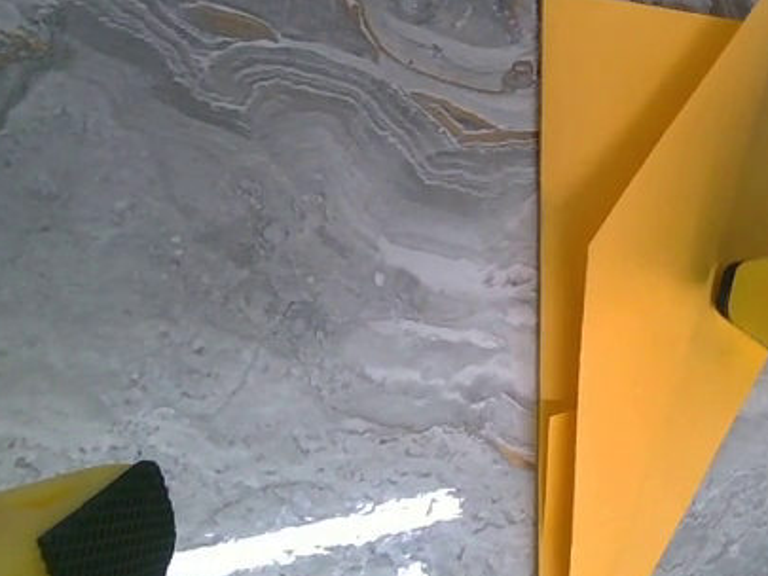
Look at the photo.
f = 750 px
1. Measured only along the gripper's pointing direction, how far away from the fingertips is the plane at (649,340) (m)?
The gripper's remaining advance to be level with the plane at (649,340) is 0.093 m.
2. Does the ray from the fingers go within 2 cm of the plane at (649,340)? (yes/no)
No.
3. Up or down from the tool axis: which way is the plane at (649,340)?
To aim directly at the plane at (649,340), the end effector must shift, in its own frame, down.
